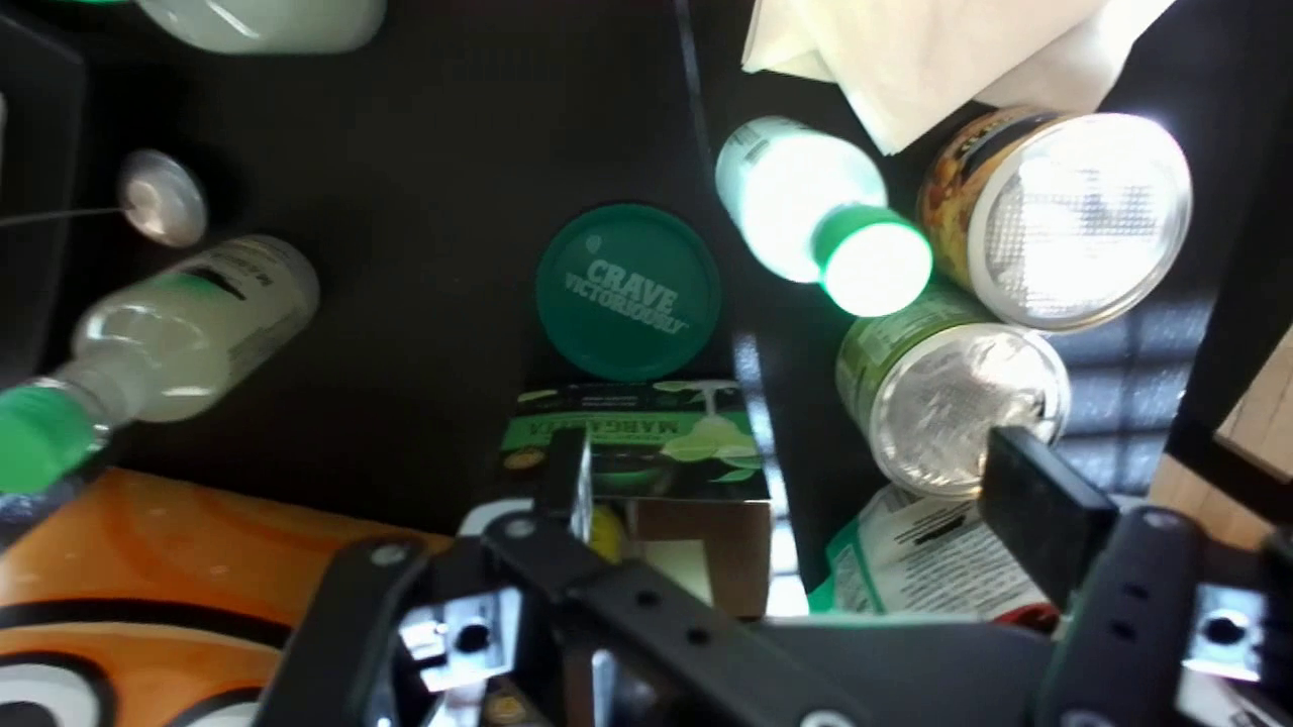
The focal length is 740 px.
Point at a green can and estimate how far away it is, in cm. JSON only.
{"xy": [960, 409], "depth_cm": 32.2}
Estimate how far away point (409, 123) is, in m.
0.324
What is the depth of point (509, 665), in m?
0.115
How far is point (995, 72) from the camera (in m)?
0.307
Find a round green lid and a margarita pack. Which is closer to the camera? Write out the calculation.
Round green lid: pixel (628, 294), depth ~ 35.1 cm
Margarita pack: pixel (647, 445), depth ~ 30.8 cm
Depths: 30.8 < 35.1
Closer to the camera: margarita pack
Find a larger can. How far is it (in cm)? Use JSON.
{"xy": [1081, 222], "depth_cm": 28.9}
